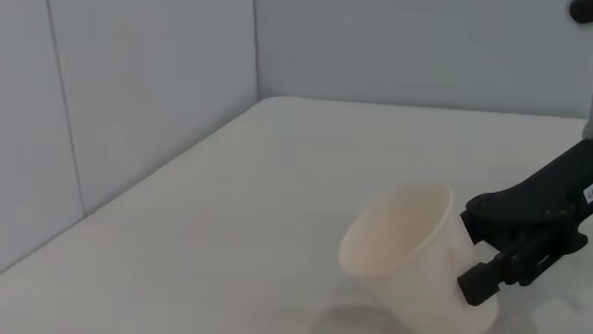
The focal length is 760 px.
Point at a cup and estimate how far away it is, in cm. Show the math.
Pixel: (398, 238)
Edge pixels: (372, 293), (473, 250)
Span in pixels = sqrt((473 - 372)^2 + (293 - 250)^2) = 110 px
Real span: about 6.4 cm
Distance from the camera = focal length * real span / span in pixels = 760 * 6.4 / 110 = 44.2 cm
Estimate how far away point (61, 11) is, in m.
0.610
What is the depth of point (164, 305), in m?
0.540
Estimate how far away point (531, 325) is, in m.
0.504
